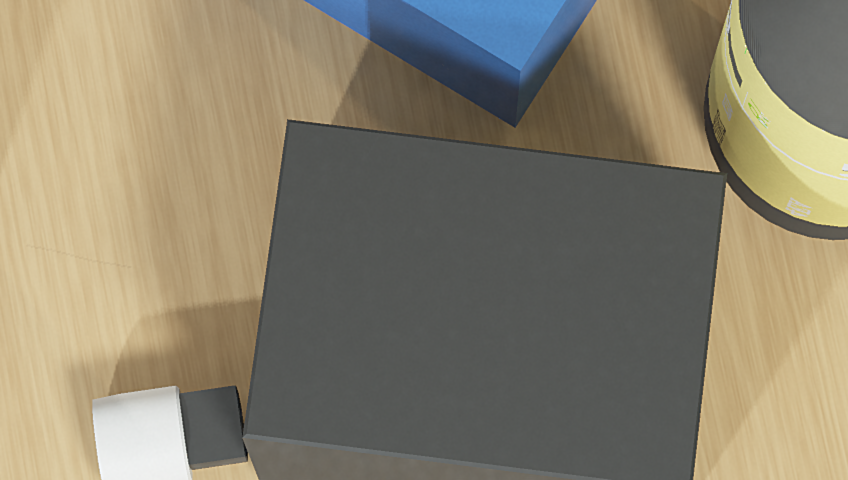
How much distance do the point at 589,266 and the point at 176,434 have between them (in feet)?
0.343

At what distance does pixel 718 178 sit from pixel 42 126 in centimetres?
16.6

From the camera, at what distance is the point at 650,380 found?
67.2 cm

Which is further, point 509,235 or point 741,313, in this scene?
point 741,313

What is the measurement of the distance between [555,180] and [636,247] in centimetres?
2.2

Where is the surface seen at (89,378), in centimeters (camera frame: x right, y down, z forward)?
(-7.6, 3.1, 74.1)

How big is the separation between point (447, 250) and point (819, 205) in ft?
0.296

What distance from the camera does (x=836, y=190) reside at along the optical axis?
700 millimetres

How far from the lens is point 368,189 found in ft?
2.235

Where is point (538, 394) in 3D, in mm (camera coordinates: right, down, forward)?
(23, 32, 672)

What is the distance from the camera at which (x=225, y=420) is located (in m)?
0.722

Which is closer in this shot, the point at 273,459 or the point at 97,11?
the point at 273,459

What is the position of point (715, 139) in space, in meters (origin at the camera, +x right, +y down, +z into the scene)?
(0.066, -0.023, 0.739)

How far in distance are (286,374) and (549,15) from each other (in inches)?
3.92

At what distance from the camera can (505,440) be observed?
0.670 metres

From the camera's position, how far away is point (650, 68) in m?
0.755

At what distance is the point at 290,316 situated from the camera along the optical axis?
26.60 inches

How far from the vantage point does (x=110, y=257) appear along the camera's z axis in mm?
747

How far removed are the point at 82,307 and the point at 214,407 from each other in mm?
44

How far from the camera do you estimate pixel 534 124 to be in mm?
753
